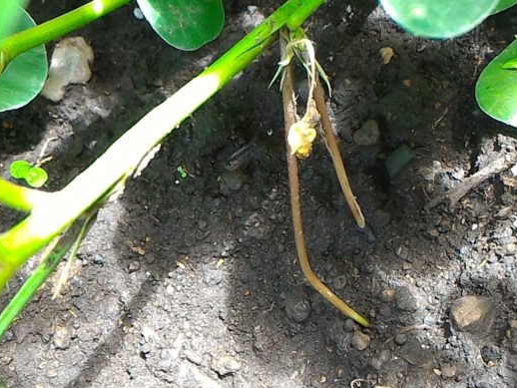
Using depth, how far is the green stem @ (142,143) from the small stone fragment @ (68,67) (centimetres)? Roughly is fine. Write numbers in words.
twelve centimetres
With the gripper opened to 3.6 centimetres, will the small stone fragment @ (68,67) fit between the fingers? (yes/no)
yes
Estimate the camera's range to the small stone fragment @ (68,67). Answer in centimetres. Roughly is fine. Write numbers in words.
twenty-eight centimetres
